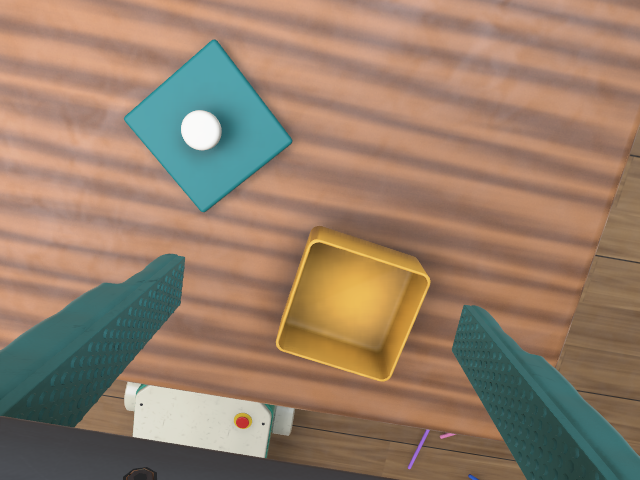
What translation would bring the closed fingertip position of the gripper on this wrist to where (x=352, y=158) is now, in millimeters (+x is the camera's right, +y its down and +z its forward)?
(32, -112, 238)

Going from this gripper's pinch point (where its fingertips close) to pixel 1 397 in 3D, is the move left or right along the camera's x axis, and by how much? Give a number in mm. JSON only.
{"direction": "left", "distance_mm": 66}

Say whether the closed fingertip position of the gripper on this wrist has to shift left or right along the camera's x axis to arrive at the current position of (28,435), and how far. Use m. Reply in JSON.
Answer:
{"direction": "left", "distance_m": 0.046}

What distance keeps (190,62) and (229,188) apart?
123 millimetres

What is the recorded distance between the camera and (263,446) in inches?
45.68

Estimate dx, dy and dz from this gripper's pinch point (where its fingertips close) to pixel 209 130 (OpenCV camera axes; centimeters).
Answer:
(-10.2, -13.0, 19.8)

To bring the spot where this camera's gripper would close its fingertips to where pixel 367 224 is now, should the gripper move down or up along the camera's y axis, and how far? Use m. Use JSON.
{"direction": "up", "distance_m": 0.046}

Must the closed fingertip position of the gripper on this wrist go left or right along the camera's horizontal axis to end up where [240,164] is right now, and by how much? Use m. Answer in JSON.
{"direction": "left", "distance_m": 0.080}

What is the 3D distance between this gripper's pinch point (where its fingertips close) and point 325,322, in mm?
287

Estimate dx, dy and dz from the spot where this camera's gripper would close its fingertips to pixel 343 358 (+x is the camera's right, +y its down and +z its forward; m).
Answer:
(0.024, 0.092, 0.249)

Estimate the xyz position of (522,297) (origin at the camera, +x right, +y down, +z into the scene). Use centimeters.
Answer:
(21.9, 6.2, 47.8)

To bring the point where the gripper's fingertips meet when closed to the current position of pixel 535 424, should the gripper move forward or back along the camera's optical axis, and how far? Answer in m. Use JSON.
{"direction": "back", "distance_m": 0.076}

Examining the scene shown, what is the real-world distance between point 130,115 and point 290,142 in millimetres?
157

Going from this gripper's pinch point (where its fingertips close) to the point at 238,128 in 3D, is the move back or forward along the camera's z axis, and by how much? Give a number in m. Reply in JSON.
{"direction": "forward", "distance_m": 0.225}

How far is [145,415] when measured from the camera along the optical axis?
1.143 metres

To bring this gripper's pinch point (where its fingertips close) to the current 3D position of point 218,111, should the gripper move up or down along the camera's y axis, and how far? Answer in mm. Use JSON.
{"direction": "up", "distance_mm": 154}

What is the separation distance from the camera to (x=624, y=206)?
3.943 ft

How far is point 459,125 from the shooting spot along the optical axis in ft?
1.424

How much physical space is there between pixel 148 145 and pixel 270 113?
0.125 metres

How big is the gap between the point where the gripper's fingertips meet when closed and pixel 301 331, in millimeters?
284
